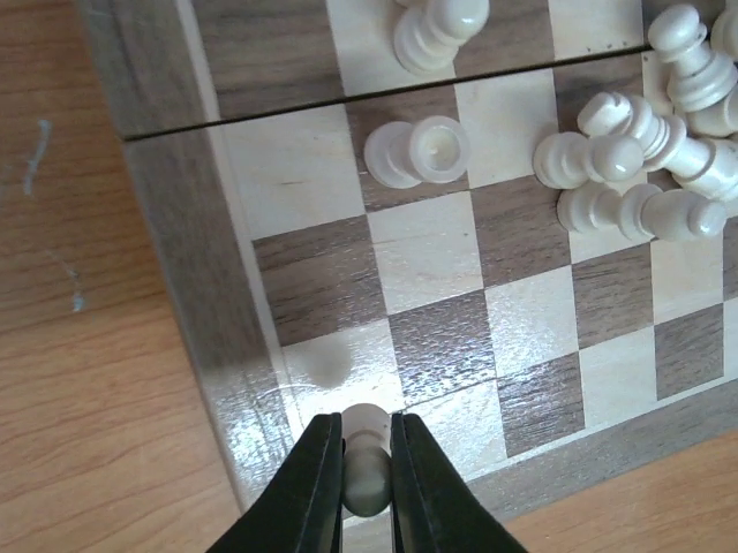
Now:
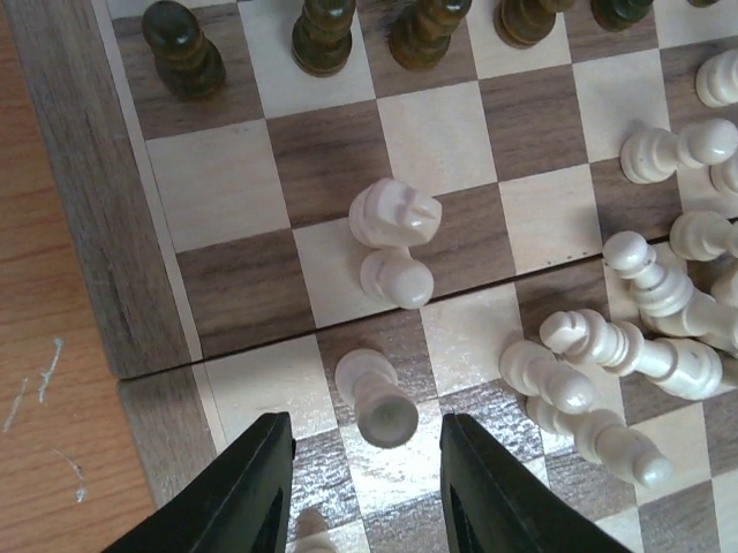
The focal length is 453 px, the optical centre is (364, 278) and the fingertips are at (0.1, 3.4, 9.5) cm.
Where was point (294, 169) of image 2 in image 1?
out of view
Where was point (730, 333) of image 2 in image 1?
out of view
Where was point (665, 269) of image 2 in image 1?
[712, 53]
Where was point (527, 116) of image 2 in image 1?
out of view
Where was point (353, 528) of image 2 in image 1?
[378, 325]
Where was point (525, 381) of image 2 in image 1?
[564, 167]
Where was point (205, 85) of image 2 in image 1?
out of view
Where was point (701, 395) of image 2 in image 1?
[733, 195]
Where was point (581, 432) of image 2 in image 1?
[625, 208]
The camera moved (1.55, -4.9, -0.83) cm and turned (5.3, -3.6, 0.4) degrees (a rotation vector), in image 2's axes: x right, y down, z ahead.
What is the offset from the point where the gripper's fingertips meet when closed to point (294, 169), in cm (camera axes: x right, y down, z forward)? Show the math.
Same point in image 1: out of view, so can't triangulate
Depth by eye ~ 12.0 cm
Right of the camera = (x - centre x) * depth / focal length = (294 - 364) * 12.0 / 453 = -1.9 cm
Down from the camera = (y - centre y) * depth / focal length = (169 - 278) * 12.0 / 453 = -2.9 cm
Offset = (right, down, depth) - fingertips = (-1.9, -2.9, 12.0) - (0.1, 3.4, 9.5) = (-2.0, -6.3, 2.5) cm
Would closing now pinch that exact spot? no
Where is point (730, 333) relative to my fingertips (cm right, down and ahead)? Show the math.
Same point in image 1: out of view, so can't triangulate
Depth by eye ~ 11.9 cm
Right of the camera ~ 9.8 cm
Down from the camera ~ 1.5 cm
Offset = (right, down, depth) - fingertips = (9.8, 1.5, 11.9) - (0.1, 3.4, 9.5) = (9.7, -1.9, 2.4) cm
Would closing now pinch that exact spot? no
